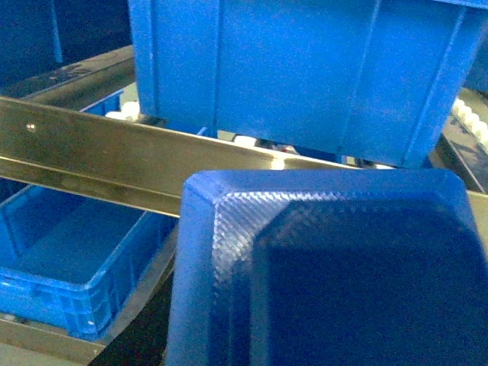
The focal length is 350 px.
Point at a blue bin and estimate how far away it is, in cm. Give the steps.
Pixel: (311, 54)
Edge pixels: (132, 27), (464, 80)
Span in pixels = √((464 − 132)² + (80 − 27)²) = 336 px
True span ≈ 30.7 cm
Distance = focal length × true span / span in pixels = 350 × 30.7 / 336 = 32.0 cm
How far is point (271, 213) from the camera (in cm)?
6.8
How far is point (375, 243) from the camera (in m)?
0.07
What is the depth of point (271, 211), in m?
0.07
